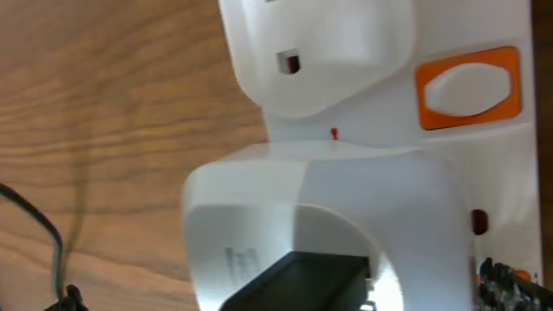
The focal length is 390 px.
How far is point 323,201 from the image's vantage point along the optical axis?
0.073 meters

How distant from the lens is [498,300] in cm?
8.2

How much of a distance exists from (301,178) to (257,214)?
1.2 cm

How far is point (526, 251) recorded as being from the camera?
0.307 ft

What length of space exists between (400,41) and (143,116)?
121 mm

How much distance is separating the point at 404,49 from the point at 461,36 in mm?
12

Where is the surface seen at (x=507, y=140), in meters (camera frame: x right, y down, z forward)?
(0.052, -0.003, 0.088)

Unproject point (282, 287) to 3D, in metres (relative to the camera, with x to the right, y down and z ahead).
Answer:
(0.001, 0.022, 0.064)

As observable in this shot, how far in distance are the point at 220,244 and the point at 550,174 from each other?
87 mm

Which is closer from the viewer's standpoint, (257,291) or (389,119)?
(257,291)

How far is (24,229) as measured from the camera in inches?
10.01

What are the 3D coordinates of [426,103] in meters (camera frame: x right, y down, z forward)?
(0.034, -0.012, 0.090)

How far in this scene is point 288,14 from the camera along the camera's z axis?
9.6 centimetres

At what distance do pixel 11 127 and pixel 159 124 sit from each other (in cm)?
12.2

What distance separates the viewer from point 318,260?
71mm

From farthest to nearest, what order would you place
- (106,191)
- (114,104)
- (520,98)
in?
(106,191) → (114,104) → (520,98)

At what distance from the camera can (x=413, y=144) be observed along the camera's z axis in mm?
95

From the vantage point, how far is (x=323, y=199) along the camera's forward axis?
2.90 inches

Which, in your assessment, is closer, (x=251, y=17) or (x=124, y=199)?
(x=251, y=17)

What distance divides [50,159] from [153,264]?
0.282 feet

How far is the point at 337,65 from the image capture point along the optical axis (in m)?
0.093

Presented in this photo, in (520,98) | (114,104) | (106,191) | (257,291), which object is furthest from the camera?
(106,191)

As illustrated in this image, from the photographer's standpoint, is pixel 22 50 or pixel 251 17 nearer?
pixel 251 17
